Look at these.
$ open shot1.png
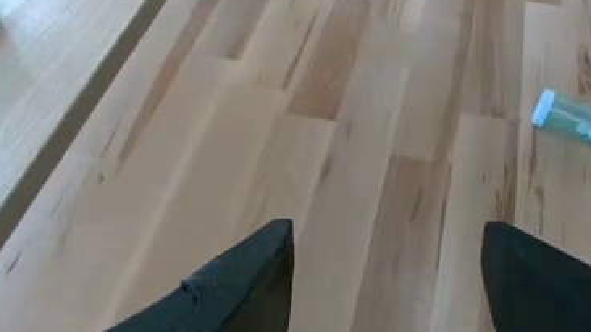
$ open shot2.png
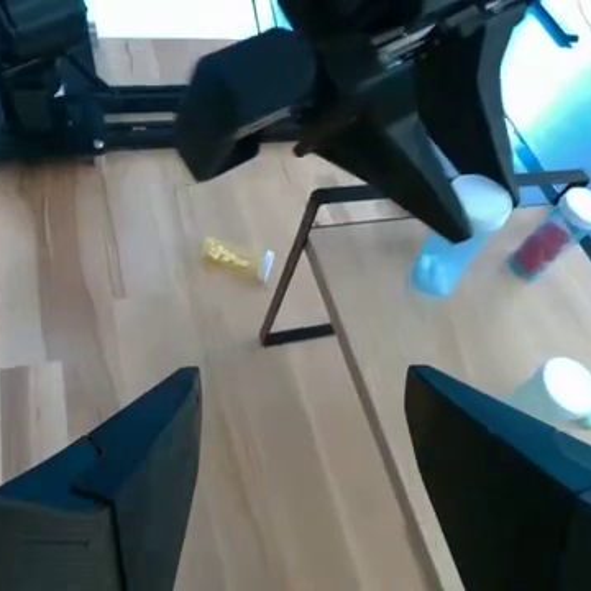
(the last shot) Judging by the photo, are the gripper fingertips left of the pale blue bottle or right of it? Left
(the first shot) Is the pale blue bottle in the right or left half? Right
